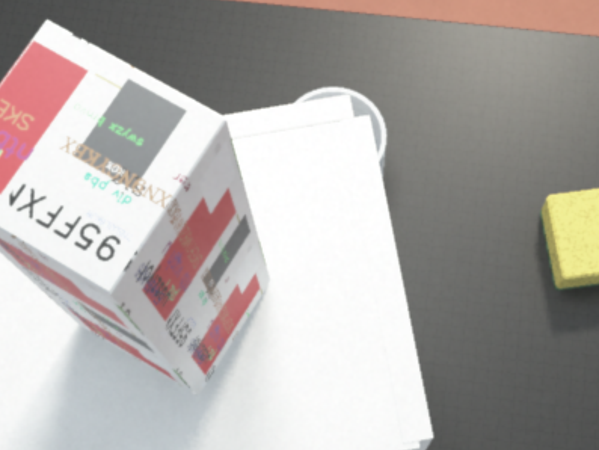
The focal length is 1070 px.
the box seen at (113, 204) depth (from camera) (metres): 0.347
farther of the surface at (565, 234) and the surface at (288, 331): surface at (565, 234)
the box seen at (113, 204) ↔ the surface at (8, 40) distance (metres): 0.655
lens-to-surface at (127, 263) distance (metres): 0.340
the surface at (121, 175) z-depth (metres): 0.350
